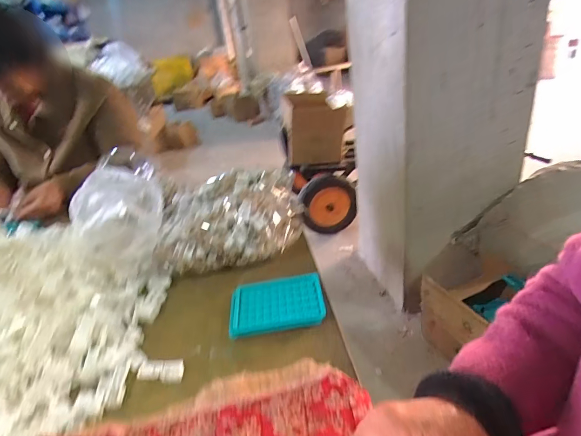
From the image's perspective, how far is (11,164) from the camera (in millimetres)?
1068

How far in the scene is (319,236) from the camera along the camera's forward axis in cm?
193.0

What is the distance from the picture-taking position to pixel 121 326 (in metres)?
0.544

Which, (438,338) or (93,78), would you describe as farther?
(438,338)

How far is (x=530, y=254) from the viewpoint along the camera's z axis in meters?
1.030

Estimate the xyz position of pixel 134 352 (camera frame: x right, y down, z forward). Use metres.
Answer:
(-0.214, 0.184, 0.506)

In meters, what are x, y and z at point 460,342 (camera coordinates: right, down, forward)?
(0.505, 0.369, 1.099)

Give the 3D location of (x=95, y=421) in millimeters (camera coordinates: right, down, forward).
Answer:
(-226, 235, 429)

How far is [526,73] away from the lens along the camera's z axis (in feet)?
3.580

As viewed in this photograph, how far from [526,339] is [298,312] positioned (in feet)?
0.958

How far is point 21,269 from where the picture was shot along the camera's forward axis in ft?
1.806

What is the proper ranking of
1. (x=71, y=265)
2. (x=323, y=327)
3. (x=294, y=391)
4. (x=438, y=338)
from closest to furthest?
(x=294, y=391)
(x=323, y=327)
(x=71, y=265)
(x=438, y=338)

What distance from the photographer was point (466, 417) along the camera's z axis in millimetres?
239

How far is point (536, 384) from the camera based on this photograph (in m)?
0.268

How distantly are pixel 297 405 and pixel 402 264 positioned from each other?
1066 mm

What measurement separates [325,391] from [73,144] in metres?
0.951

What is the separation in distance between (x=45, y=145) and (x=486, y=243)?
1424 mm

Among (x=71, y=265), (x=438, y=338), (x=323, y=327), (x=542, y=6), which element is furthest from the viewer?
(x=438, y=338)

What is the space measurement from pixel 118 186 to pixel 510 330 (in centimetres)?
63.5

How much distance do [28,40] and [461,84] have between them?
1.191 m

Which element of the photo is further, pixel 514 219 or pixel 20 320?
pixel 514 219

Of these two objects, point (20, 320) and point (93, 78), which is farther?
point (93, 78)

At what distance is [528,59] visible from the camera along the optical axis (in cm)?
106.6
